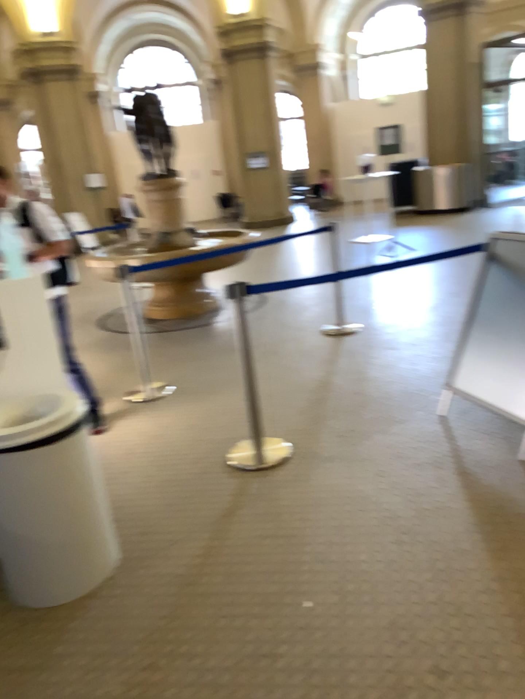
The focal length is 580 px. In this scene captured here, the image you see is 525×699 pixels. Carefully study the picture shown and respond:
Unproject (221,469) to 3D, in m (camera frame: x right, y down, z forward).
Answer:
(-0.22, 0.65, 3.04)

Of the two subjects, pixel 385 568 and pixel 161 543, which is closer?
pixel 385 568

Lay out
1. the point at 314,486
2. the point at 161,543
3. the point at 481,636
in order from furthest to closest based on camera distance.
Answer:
1. the point at 314,486
2. the point at 161,543
3. the point at 481,636

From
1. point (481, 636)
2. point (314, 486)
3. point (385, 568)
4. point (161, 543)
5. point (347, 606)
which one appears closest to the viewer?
point (481, 636)

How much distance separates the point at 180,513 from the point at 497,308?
1.92 meters

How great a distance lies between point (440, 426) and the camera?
3.21 m

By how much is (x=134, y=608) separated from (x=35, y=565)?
40 centimetres

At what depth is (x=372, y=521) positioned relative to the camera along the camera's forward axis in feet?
8.05

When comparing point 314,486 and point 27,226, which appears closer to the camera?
point 314,486

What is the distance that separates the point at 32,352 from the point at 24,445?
568 mm

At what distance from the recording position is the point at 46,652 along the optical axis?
1.98 m

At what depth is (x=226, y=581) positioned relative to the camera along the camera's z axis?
220 cm

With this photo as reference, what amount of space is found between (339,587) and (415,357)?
2493 millimetres

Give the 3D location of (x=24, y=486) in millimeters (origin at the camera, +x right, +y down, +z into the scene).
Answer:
(-854, 496, 2062)

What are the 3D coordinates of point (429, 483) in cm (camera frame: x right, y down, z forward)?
(77, 63, 268)

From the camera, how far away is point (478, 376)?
3.05 metres

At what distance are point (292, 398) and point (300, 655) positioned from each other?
208cm

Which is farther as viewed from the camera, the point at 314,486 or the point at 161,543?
the point at 314,486

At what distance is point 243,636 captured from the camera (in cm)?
193

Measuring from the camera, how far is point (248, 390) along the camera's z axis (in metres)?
2.88

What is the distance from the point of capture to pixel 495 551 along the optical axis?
219cm

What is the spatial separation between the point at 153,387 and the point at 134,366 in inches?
25.9

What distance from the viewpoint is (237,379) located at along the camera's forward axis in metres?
4.38
